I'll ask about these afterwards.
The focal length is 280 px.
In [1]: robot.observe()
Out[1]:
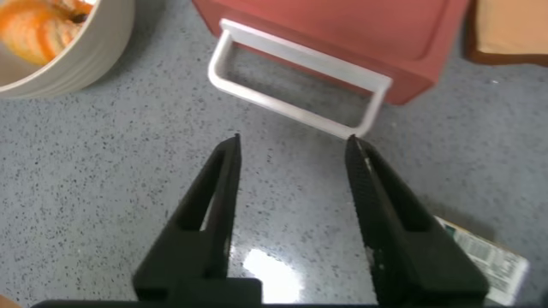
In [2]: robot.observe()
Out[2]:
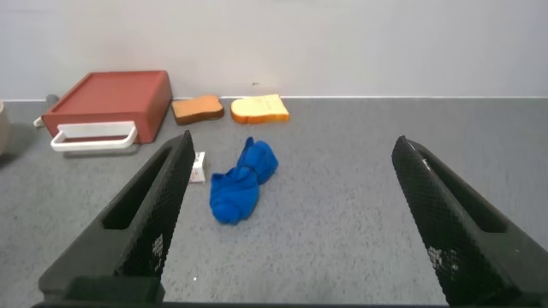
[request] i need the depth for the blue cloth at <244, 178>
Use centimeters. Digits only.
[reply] 44.1
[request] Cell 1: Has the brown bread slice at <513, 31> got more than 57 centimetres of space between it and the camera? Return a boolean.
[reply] false
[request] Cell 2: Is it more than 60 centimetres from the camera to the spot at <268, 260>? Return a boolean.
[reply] false
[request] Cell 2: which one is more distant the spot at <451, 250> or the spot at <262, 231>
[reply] spot at <262, 231>
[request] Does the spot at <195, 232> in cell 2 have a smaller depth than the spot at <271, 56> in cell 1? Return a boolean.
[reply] false
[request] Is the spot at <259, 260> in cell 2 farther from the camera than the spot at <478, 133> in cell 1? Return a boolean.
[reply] true
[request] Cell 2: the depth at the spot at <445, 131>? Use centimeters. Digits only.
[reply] 65.2
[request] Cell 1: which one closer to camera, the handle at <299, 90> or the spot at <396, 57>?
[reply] spot at <396, 57>
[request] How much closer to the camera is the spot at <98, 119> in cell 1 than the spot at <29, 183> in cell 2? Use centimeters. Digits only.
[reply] 20.0
